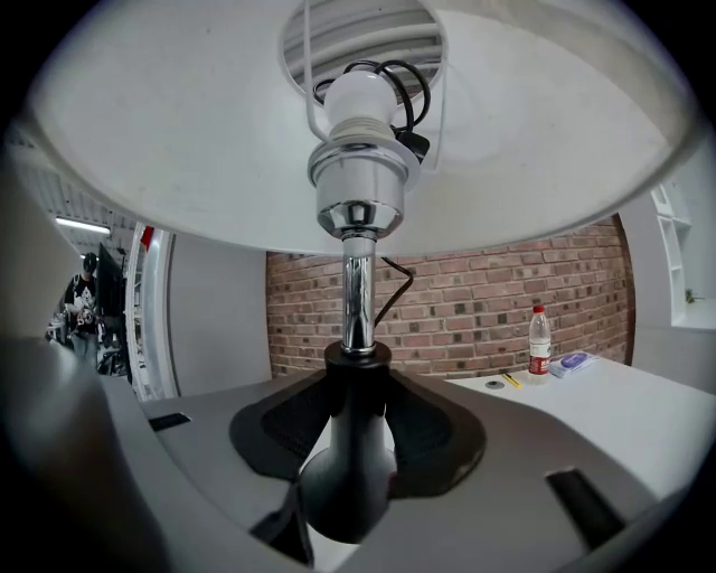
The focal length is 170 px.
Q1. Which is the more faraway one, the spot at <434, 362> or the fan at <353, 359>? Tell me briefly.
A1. No fan in view, so I can't say.

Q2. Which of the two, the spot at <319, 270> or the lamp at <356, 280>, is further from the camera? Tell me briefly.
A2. It's the spot at <319, 270>.

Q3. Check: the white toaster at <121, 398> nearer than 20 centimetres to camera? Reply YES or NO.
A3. I can't find the white toaster in this picture.

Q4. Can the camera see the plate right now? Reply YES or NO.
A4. NO

